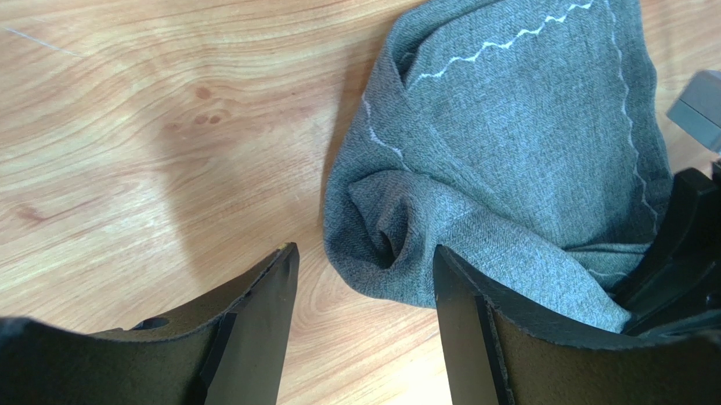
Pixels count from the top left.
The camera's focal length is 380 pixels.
Q: How far does the camera sit from the spot at pixel (142,185)? [mm] Number only.
A: 154
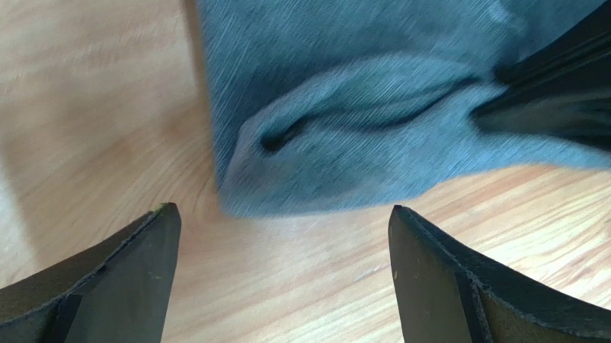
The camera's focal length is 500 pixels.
Q: How far does the camera sit from the spot at pixel (311,198)? [mm] Number only.
A: 174
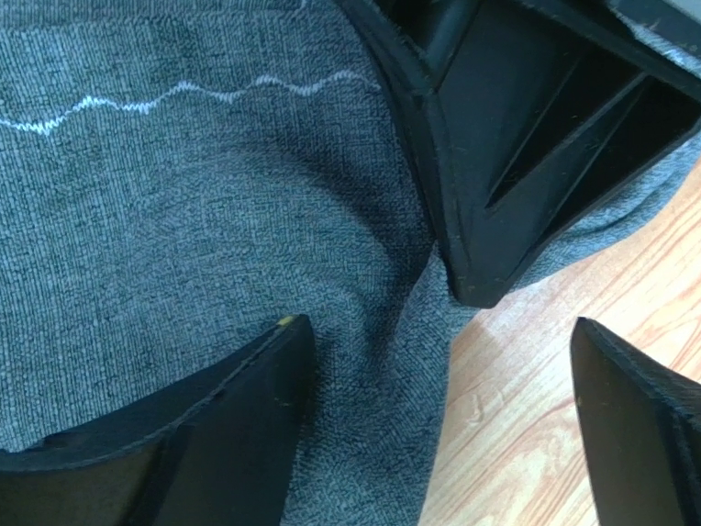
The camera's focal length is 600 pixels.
Q: How far does the camera sit from the spot at pixel (484,43)? [mm] Number only.
A: 104
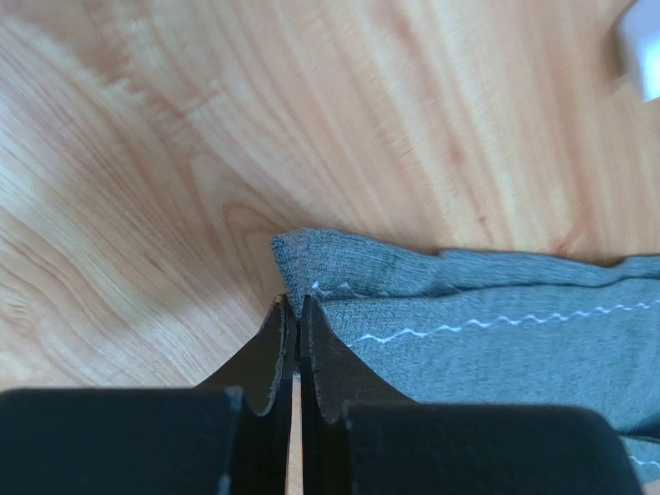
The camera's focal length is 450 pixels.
Q: How far does the camera sit from the spot at pixel (581,276)? [mm] Number only.
A: 258
